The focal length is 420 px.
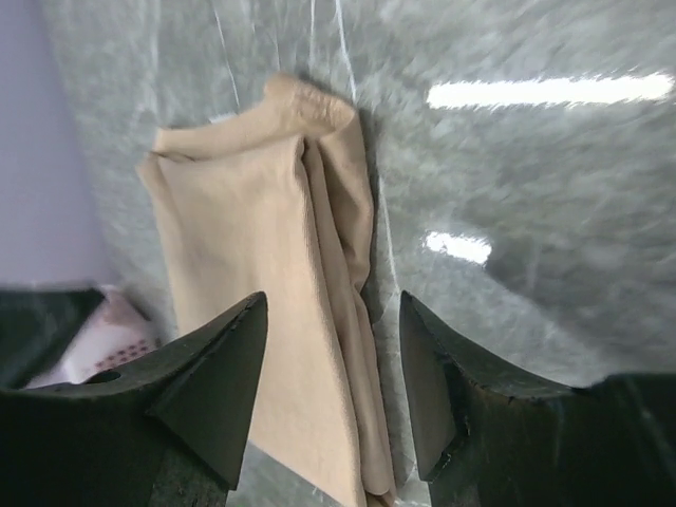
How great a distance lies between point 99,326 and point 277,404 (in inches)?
13.94

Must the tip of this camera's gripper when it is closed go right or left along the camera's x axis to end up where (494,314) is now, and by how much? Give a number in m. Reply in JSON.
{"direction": "right", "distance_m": 0.062}

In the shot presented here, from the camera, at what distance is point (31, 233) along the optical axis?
0.61 metres

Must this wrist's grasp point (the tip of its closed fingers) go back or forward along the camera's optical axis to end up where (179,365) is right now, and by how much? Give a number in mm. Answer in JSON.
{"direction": "back", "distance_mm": 68}

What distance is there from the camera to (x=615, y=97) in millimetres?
110

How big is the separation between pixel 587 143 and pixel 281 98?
0.13 m

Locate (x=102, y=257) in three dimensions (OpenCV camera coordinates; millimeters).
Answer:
(-403, 10, 682)

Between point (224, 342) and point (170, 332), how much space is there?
45.8 centimetres

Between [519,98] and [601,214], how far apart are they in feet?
0.14

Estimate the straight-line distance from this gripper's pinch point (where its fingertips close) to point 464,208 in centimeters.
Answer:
6.0

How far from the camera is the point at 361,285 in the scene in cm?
20.5

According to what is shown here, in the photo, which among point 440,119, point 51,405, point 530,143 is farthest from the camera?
point 440,119

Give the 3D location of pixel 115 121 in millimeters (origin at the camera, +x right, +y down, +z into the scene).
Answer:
(-243, -136, 434)

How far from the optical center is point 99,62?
416mm

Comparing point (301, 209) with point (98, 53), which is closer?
point (301, 209)

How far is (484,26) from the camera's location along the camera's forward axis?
0.425 ft

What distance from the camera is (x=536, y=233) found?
0.14 m

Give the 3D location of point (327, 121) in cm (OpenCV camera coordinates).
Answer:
(-0.8, -5.8, 18.6)

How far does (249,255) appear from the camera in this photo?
0.24 metres

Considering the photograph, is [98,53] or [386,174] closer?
[386,174]

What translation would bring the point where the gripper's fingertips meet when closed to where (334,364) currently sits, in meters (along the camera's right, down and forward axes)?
(-0.001, 0.037, 0.054)

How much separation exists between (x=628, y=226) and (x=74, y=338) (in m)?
0.25

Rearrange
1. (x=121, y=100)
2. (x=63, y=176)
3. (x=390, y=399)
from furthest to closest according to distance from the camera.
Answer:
1. (x=63, y=176)
2. (x=121, y=100)
3. (x=390, y=399)

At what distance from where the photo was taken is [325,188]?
0.18 m

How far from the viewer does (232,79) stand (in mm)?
245

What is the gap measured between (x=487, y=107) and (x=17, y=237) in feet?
2.32

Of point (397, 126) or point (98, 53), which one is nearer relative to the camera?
point (397, 126)
